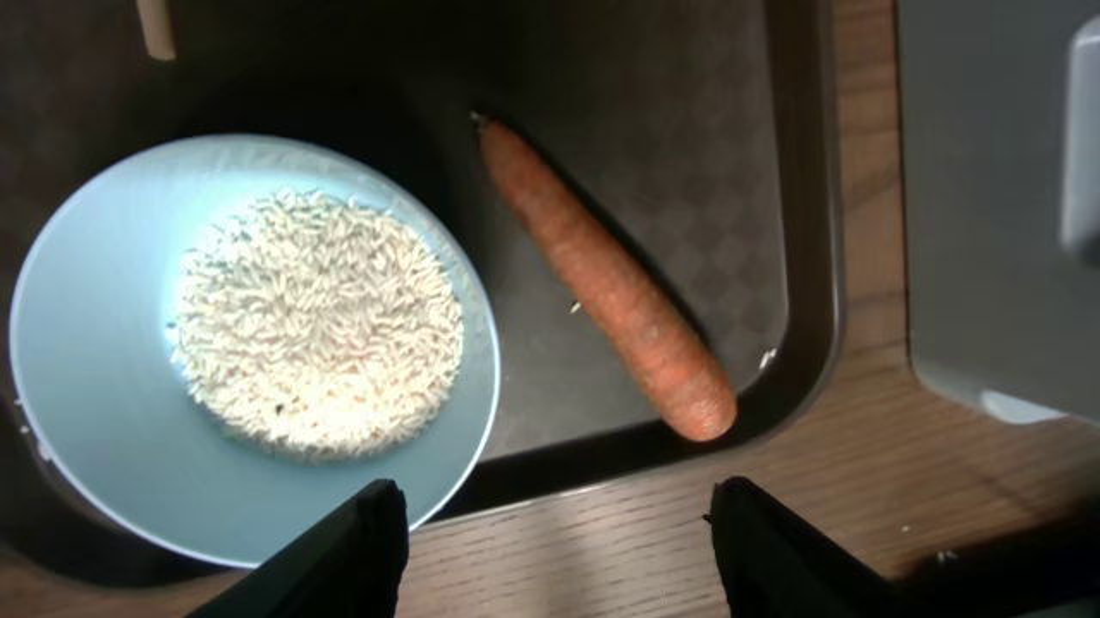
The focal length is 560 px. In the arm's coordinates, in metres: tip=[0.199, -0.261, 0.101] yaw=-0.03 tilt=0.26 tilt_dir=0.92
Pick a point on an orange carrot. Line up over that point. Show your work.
Orange carrot: pixel (602, 284)
Going straight down, the gripper lands at: (504, 332)
Gap right in the picture ≈ 0.029 m
Gap up in the picture ≈ 0.022 m
Picture right, in the arm's axes = (cos(yaw), sin(yaw)) = (cos(-0.03), sin(-0.03)) = (1.000, -0.030)
Picture up, in the arm's axes = (-sin(yaw), cos(yaw)) = (0.030, 1.000)
Move = gap right × picture right + gap up × picture up = 0.029 × (1.000, -0.030) + 0.022 × (0.030, 1.000) = (0.030, 0.021) m
Target = tip + move = (0.199, -0.261) + (0.030, 0.021) = (0.229, -0.240) m
Distance to move = √(0.030² + 0.021²) = 0.037 m
Already lined up (within 0.02 m)? 0.037 ≥ 0.02, so no
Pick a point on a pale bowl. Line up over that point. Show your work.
Pale bowl: pixel (69, 431)
Going straight down, the gripper lands at: (504, 332)
Gap right in the picture ≈ -0.117 m
Gap up in the picture ≈ -0.012 m
Picture right, in the arm's axes = (cos(yaw), sin(yaw)) = (cos(-0.03), sin(-0.03)) = (1.000, -0.030)
Picture up, in the arm's axes = (-sin(yaw), cos(yaw)) = (0.030, 1.000)
Move = gap right × picture right + gap up × picture up = -0.117 × (1.000, -0.030) + (-0.012) × (0.030, 1.000) = (-0.117, -0.008) m
Target = tip + move = (0.199, -0.261) + (-0.117, -0.008) = (0.082, -0.269) m
Distance to move = √((-0.117)² + (-0.008)²) = 0.117 m
Already lined up (within 0.02 m)? 0.117 ≥ 0.02, so no
